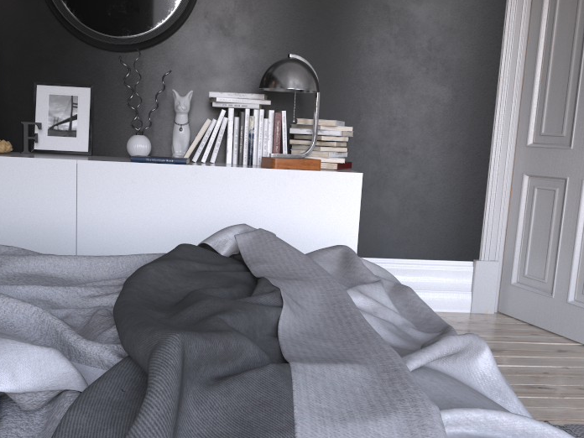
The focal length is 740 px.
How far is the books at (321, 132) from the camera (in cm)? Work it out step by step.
Edges: (290, 128), (353, 134)
True size ≈ 35.9 cm
Size in the image = sqrt((353 - 290)^2 + (134 - 128)^2) = 63 px
Depth = focal length * true size / size in the image = 740 * 35.9 / 63 = 421.7 cm
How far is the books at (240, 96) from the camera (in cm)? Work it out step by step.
Edges: (208, 94), (265, 97)
True size ≈ 32.2 cm
Size in the image = sqrt((265 - 208)^2 + (97 - 94)^2) = 57 px
Depth = focal length * true size / size in the image = 740 * 32.2 / 57 = 418.0 cm
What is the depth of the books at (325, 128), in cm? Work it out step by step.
Edges: (290, 127), (353, 128)
True size ≈ 35.8 cm
Size in the image = sqrt((353 - 290)^2 + (128 - 127)^2) = 63 px
Depth = focal length * true size / size in the image = 740 * 35.8 / 63 = 420.5 cm
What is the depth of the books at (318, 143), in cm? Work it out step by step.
Edges: (289, 141), (346, 144)
True size ≈ 33.1 cm
Size in the image = sqrt((346 - 289)^2 + (144 - 141)^2) = 57 px
Depth = focal length * true size / size in the image = 740 * 33.1 / 57 = 429.7 cm
